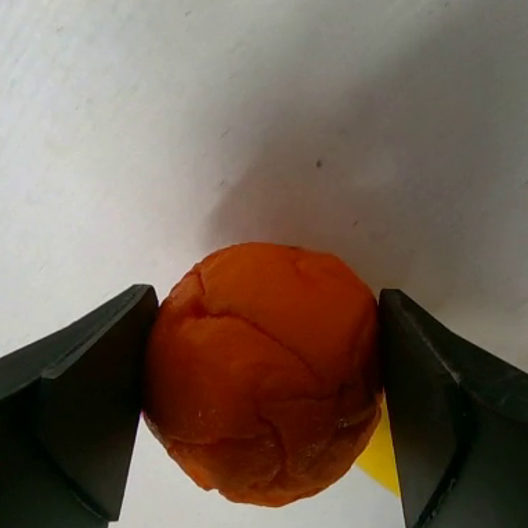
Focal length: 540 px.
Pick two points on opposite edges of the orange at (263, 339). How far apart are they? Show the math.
True size ≈ 6.1 cm
Edge pixels: (263, 243), (263, 505)
Size in the image = 505 − 243 = 262 px
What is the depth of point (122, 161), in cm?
15.7
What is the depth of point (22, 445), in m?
0.048
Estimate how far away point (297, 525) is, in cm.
30.8
